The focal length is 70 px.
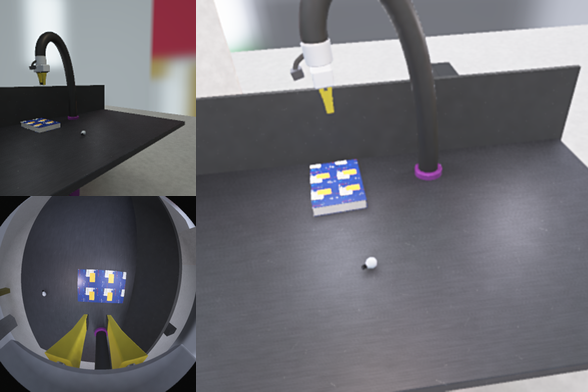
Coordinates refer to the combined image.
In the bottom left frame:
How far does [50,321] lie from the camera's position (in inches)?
17.07

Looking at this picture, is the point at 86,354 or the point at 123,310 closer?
the point at 123,310

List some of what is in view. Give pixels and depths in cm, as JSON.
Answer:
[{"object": "book", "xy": [101, 285], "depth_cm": 34.4}, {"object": "bulb", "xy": [43, 293], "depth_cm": 36.1}]

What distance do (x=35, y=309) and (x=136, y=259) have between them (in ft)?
2.48

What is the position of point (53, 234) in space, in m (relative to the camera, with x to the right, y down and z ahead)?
(-0.279, -0.368, 0.295)

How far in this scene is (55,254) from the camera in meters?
0.33

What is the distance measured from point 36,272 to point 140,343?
67.8 cm

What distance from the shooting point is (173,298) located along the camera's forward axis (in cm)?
11.9

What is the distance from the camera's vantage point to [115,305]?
401 mm

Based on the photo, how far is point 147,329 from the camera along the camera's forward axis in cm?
20.3

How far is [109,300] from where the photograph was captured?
1.185 feet

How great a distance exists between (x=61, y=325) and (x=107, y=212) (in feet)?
2.71

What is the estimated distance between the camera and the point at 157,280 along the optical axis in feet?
0.62

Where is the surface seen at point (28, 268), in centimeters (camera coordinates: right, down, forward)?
(-50.5, -18.4, 34.0)

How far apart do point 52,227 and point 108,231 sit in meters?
0.37

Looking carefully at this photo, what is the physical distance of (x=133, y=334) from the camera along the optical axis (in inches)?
11.08

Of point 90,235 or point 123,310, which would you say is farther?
point 123,310

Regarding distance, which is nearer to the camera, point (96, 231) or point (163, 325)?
point (163, 325)
